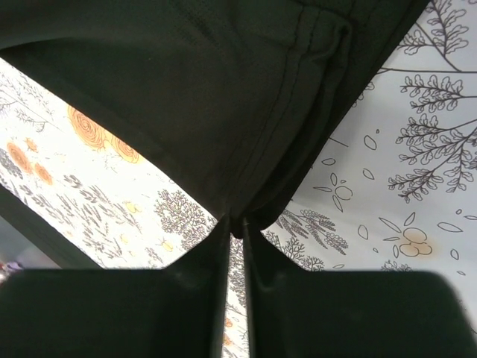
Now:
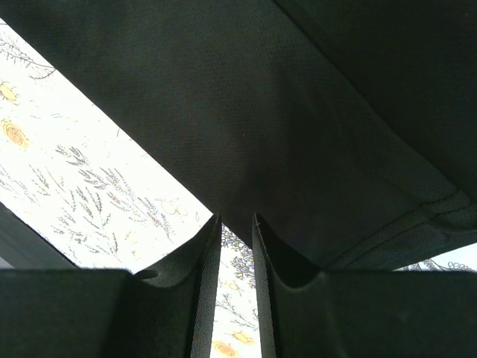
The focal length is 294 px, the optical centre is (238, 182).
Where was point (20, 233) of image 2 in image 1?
[71, 251]
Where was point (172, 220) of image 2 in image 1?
[137, 217]
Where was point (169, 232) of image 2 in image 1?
[139, 228]
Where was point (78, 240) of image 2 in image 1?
[100, 249]
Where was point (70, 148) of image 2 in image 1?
[69, 176]
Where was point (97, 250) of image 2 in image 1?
[112, 255]
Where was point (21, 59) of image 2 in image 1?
[29, 121]
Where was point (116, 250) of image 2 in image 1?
[121, 252]
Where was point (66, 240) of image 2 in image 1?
[94, 251]
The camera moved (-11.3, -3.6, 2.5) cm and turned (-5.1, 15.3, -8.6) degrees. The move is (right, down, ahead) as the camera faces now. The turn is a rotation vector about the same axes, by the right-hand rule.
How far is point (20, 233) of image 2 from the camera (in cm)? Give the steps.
Same point in image 1: (71, 251)
Lens distortion: small
Without the rotation = (71, 251) rotated by (5.1, -15.3, 8.6) degrees = (-60, 199)
Shift in x = -60 − 20 = -80 px
Pixels from centre = -60 − 238 = -298 px
Depth = (focal length × move right − pixels from centre × move ahead) ÷ shift = (294 × (-11.3) − (-298) × 2.5) ÷ (-80) = (-3322.2 − (-745)) ÷ (-80) = -2577.2 ÷ (-80) = 32.2 cm
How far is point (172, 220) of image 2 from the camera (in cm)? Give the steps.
Same point in image 1: (137, 217)
Lens distortion: small
Without the rotation = (137, 217) rotated by (5.1, -15.3, 8.6) degrees = (36, 170)
Shift in x = 36 − 172 = -136 px
Pixels from centre = 36 − 238 = -202 px
Depth = (focal length × move right − pixels from centre × move ahead) ÷ shift = (294 × (-11.3) − (-202) × 2.5) ÷ (-136) = (-3322.2 − (-505)) ÷ (-136) = -2817.2 ÷ (-136) = 20.7 cm
